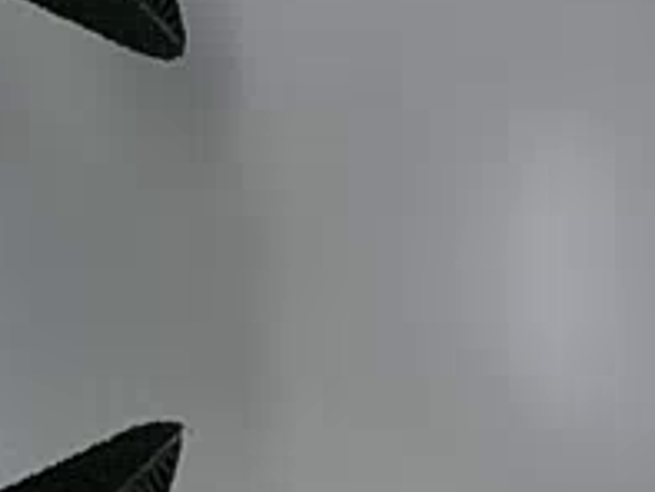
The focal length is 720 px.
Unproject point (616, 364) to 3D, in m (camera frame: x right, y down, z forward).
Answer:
(0.151, 0.062, 0.359)

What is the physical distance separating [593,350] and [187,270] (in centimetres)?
20.6

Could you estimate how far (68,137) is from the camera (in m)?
0.226

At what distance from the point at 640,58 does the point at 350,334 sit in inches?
6.62

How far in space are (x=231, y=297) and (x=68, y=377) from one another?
57 mm

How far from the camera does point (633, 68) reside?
288 millimetres

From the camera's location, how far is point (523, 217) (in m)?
0.298

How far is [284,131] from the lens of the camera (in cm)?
24.7

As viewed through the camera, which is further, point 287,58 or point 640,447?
point 640,447

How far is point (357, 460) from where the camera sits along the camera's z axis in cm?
31.6

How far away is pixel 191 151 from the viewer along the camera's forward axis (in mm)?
240

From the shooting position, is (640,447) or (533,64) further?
(640,447)

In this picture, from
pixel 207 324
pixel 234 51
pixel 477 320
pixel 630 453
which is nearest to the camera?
pixel 234 51

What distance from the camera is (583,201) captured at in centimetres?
30.7

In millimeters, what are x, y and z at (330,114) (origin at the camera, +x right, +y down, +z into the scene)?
(2, -45, 250)

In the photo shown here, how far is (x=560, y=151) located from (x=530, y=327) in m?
0.085

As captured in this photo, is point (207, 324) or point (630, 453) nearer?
point (207, 324)

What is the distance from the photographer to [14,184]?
0.742ft

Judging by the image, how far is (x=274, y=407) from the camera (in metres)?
0.290

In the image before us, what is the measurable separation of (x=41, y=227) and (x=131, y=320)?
0.138 feet

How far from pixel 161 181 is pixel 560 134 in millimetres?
157

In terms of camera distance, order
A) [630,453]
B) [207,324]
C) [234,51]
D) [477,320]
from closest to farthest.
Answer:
[234,51]
[207,324]
[477,320]
[630,453]

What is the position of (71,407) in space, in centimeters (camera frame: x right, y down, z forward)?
(-8.3, 5.3, 25.9)
